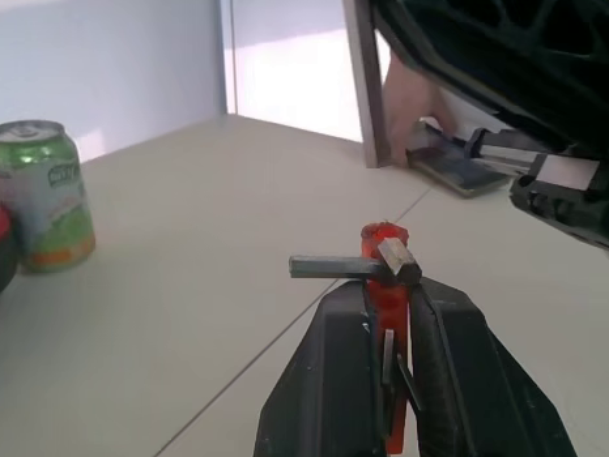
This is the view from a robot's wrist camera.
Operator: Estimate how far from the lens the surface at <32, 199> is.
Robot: 42.2 cm.
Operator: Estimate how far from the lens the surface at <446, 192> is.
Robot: 58.9 cm.
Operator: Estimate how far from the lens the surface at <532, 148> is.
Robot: 10.8 cm.
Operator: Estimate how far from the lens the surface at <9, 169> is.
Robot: 40.9 cm.
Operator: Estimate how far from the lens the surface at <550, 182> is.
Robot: 10.1 cm.
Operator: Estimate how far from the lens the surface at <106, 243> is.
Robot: 49.8 cm.
